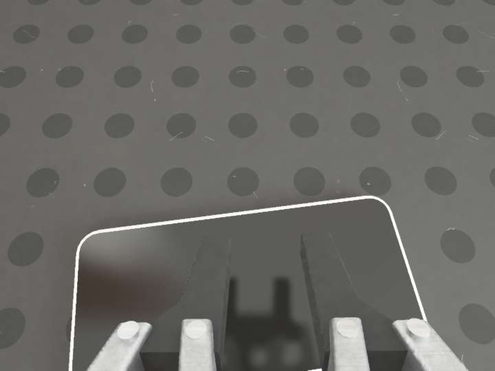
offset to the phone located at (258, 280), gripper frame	1 mm left / 42 mm down / 26 mm forward
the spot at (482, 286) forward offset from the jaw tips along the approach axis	32 mm
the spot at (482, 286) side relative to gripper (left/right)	Right
